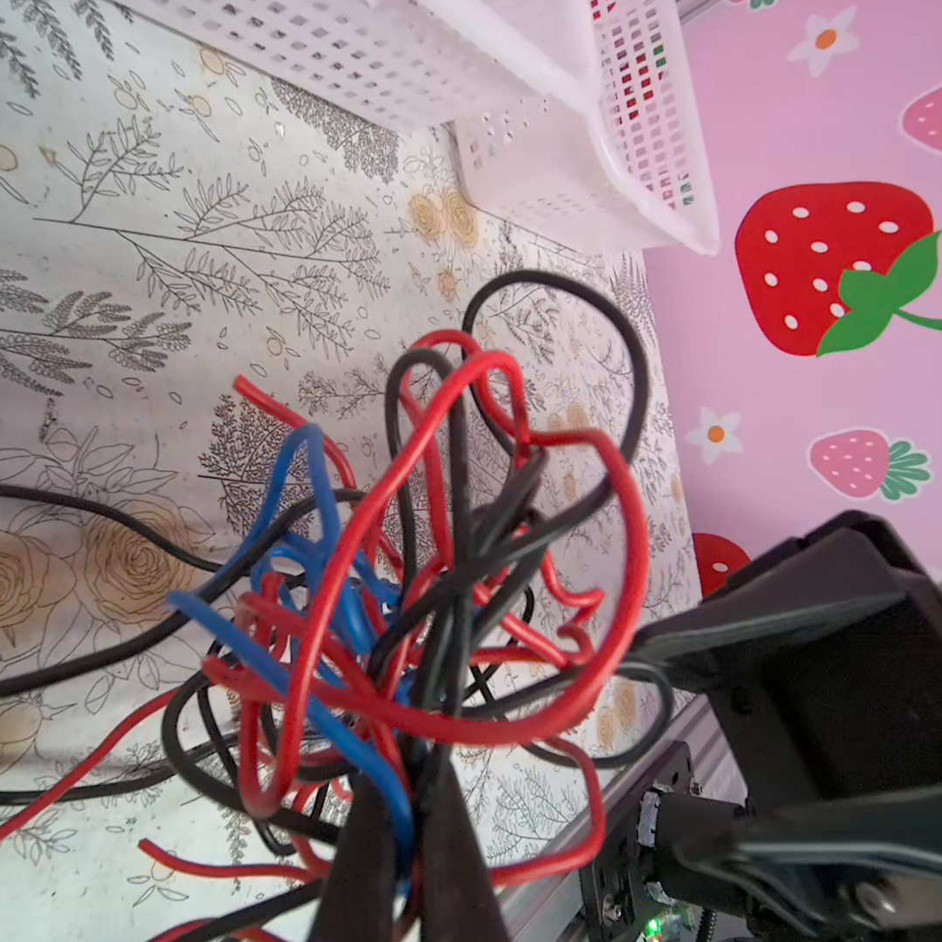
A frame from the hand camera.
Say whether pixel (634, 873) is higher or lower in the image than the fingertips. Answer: lower
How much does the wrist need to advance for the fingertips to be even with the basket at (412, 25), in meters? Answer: 0.204
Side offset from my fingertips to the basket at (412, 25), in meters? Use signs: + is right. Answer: 0.005
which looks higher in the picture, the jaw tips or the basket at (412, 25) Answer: the basket at (412, 25)
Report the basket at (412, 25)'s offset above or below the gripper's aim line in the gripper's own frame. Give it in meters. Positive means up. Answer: 0.125
